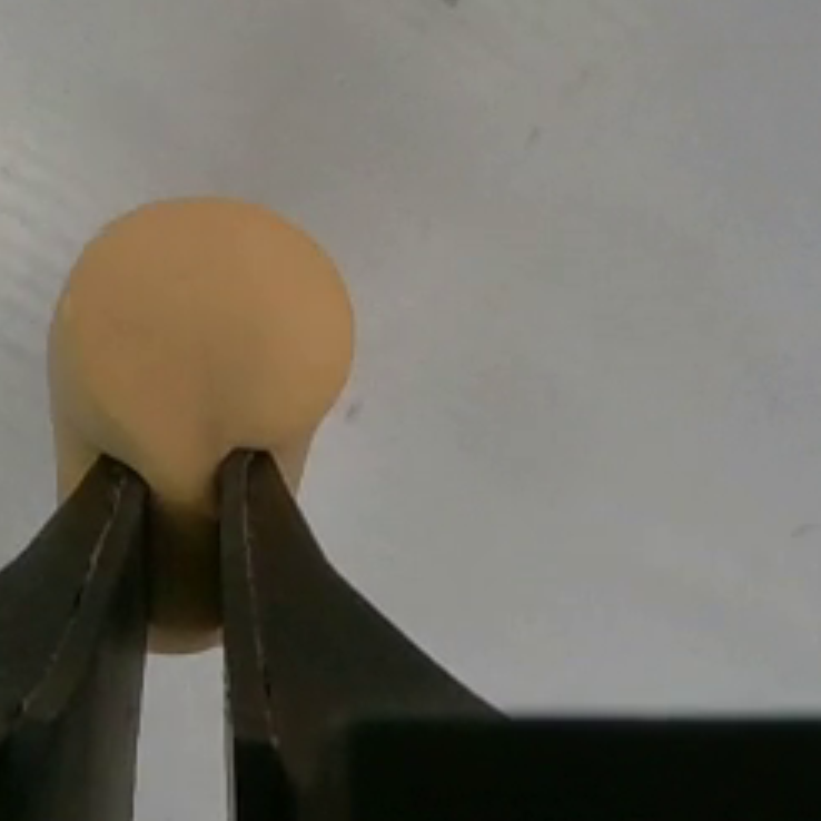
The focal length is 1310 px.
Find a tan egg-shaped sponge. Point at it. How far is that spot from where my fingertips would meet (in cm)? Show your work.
Where the fingertips would meet: pixel (189, 475), depth: about 14.9 cm
Tan egg-shaped sponge: pixel (201, 348), depth: about 12.9 cm
Ahead = object depth - fingertip depth = 12.9 - 14.9 = -2.0 cm
Right of the fingertips: about 0.2 cm
Down from the fingertips: about -1.5 cm
Distance = sqrt(ahead^2 + right^2 + down^2) = sqrt((-2.0)^2 + 0.2^2 + (-1.5)^2) = 2.5 cm
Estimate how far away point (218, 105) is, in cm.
21.6
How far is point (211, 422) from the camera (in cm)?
12.8
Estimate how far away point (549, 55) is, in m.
0.215
